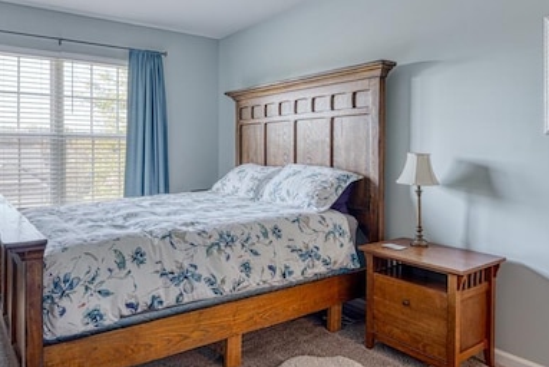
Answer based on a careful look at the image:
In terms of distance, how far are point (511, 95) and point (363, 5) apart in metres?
1.32

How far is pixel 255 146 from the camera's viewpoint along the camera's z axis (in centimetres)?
424

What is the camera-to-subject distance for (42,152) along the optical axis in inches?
149

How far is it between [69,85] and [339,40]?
8.42 feet

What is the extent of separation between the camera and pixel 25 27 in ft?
11.7

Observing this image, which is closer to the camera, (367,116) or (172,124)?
(367,116)

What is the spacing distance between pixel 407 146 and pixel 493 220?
0.71m

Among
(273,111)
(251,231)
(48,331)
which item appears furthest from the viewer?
(273,111)

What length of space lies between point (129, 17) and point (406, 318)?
3587 mm

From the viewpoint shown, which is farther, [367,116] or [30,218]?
[367,116]

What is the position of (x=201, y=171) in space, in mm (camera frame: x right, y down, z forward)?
(-859, -149, 4856)

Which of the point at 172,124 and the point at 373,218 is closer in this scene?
the point at 373,218

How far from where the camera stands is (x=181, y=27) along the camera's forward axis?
444cm

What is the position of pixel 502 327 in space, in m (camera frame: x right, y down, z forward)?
(1.29, 0.82, 2.68)

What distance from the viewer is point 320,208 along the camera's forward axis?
2.98 m

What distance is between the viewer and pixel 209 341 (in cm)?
231

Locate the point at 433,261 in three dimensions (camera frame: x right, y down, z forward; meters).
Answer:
(0.85, 0.42, 2.46)

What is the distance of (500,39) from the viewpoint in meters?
2.58

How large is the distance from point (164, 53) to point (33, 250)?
3.29 m

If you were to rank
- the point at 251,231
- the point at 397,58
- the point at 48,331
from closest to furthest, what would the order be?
the point at 48,331 → the point at 251,231 → the point at 397,58

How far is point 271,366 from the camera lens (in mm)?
2479

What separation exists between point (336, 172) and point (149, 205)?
4.62ft

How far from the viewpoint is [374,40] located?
325cm
